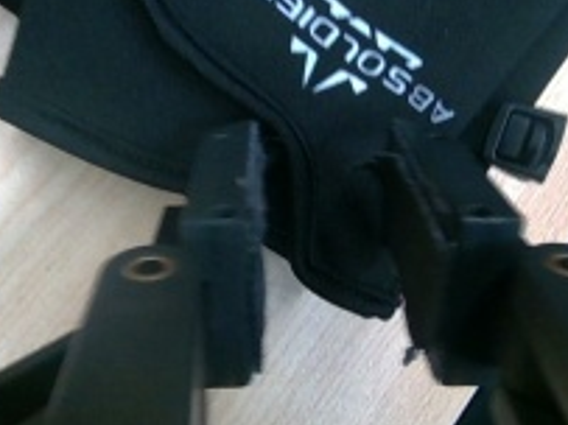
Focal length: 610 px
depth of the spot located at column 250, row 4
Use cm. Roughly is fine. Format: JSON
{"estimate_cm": 11}
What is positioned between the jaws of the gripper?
The edge of a black fabric item
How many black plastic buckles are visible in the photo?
There is one black plastic buckle visible.
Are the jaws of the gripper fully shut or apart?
The jaws of the gripper are apart.
